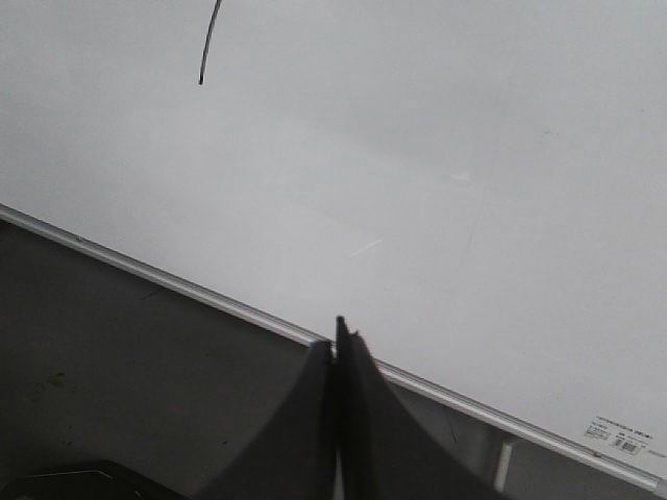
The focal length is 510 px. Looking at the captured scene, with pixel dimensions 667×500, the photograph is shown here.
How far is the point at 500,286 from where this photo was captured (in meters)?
0.41

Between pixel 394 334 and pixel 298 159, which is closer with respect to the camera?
pixel 298 159

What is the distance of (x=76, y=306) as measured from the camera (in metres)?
1.21

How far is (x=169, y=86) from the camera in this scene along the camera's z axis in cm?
42.0

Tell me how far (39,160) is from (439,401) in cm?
44.2

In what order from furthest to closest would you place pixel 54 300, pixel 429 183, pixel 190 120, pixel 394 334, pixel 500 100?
pixel 54 300
pixel 394 334
pixel 190 120
pixel 429 183
pixel 500 100

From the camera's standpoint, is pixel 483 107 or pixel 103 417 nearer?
pixel 483 107

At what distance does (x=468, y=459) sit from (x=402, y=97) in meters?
0.97

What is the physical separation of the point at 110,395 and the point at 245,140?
3.038 feet

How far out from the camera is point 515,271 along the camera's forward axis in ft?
1.31

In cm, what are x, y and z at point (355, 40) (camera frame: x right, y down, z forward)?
(1.8, -13.7, 35.6)

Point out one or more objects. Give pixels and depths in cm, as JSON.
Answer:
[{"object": "small label", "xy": [616, 435], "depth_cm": 44.0}]

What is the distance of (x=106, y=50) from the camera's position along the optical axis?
1.386 feet

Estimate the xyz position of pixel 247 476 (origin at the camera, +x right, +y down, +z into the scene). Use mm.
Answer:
(-11, 30, 66)

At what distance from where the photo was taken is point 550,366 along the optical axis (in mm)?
429

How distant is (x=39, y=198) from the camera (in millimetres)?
518

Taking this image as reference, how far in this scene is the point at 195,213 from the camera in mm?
470

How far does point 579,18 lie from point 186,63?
0.28 metres
